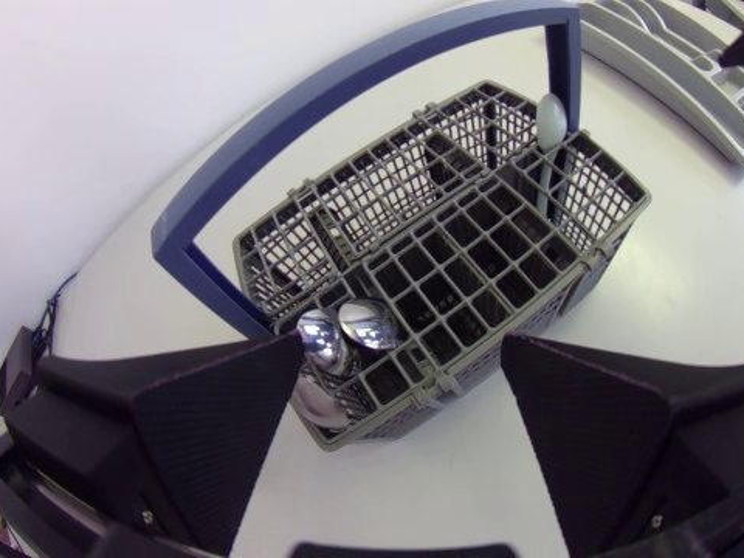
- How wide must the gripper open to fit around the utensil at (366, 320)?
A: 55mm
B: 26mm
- B: 26mm
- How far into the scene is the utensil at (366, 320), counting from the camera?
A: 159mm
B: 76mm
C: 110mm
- A: 159mm
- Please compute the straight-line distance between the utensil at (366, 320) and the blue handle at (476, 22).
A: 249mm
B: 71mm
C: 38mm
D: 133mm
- D: 133mm
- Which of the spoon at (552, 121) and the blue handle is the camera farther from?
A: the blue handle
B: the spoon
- B: the spoon
